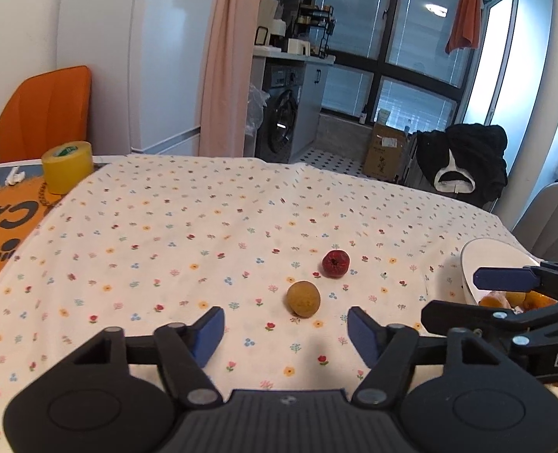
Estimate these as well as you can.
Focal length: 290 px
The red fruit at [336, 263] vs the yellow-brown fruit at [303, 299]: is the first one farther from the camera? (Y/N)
Y
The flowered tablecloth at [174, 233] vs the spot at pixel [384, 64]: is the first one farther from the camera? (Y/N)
N
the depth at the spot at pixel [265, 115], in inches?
60.1 inches
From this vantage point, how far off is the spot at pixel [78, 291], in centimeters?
19.1 centimeters
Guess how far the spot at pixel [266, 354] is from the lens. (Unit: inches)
7.2 inches
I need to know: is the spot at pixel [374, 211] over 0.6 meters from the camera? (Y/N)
N
